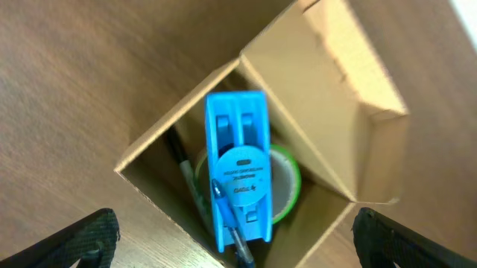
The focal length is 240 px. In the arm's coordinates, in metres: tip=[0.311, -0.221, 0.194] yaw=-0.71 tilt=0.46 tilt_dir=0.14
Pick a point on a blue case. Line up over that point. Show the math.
Blue case: pixel (237, 127)
Where the gripper would land: (184, 143)
Error right in the picture ≈ 0.035 m
Error up in the picture ≈ 0.026 m
Picture right, in the arm's axes = (cos(yaw), sin(yaw)) = (cos(-0.71), sin(-0.71)) = (0.758, -0.652)
Picture up, in the arm's axes = (-sin(yaw), cos(yaw)) = (0.652, 0.758)
Move = error right × picture right + error up × picture up = 0.035 × (0.758, -0.652) + 0.026 × (0.652, 0.758) = (0.043, -0.003) m
Goal = tip + move = (0.311, -0.221) + (0.043, -0.003) = (0.354, -0.224) m
Distance to move = √(0.043² + (-0.003)²) = 0.043 m
Already lined up (within 0.02 m)? 0.043 ≥ 0.02, so no
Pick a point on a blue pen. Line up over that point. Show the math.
Blue pen: pixel (229, 218)
Where the gripper would land: (184, 143)
Error right in the picture ≈ 0.027 m
Error up in the picture ≈ -0.051 m
Picture right, in the arm's axes = (cos(yaw), sin(yaw)) = (cos(-0.71), sin(-0.71)) = (0.758, -0.652)
Picture up, in the arm's axes = (-sin(yaw), cos(yaw)) = (0.652, 0.758)
Move = error right × picture right + error up × picture up = 0.027 × (0.758, -0.652) + (-0.051) × (0.652, 0.758) = (-0.013, -0.056) m
Goal = tip + move = (0.311, -0.221) + (-0.013, -0.056) = (0.298, -0.277) m
Distance to move = √((-0.013)² + (-0.056)²) = 0.057 m
Already lined up (within 0.02 m)? 0.057 ≥ 0.02, so no
